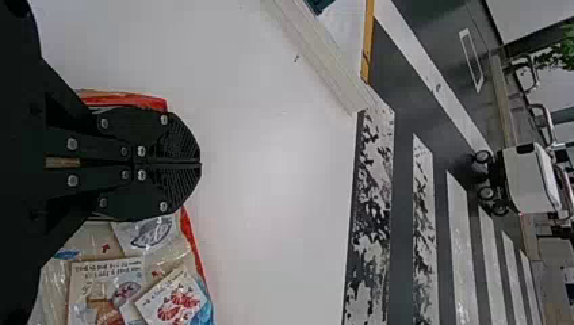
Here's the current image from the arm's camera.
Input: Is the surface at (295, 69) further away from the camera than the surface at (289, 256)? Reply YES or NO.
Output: YES
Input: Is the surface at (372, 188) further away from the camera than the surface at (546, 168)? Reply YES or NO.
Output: NO
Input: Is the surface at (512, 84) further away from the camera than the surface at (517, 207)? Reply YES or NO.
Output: YES
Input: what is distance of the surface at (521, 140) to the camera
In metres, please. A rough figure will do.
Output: 6.2
